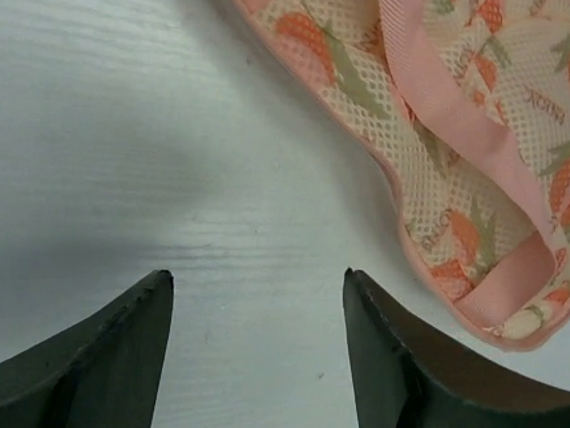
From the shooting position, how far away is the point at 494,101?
0.20m

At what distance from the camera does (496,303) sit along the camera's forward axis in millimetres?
219

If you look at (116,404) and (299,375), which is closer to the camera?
(116,404)

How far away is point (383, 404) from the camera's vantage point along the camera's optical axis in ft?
0.33

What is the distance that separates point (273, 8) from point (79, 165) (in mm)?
75

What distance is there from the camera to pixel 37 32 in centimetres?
14.1

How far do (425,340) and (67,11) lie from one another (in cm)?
12.8

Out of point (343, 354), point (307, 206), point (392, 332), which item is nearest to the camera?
point (392, 332)

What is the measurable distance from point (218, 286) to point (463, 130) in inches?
4.23

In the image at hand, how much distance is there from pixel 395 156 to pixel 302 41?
5.3 centimetres

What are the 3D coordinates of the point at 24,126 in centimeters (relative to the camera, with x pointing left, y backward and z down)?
(7.4, -14.6, -2.5)

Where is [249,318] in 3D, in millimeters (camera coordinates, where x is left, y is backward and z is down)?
(14, -201, 40)

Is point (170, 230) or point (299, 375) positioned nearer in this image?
point (170, 230)

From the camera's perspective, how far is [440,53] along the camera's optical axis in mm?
190

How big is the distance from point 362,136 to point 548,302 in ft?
0.51

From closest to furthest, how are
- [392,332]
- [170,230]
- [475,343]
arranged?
1. [392,332]
2. [170,230]
3. [475,343]

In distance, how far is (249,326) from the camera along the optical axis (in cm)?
20.2

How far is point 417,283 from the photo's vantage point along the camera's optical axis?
244 mm

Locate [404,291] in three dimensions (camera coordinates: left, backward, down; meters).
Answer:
(-0.055, -0.241, 0.036)

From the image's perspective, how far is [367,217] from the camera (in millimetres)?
218

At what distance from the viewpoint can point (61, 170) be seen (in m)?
0.15

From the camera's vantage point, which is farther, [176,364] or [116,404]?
[176,364]
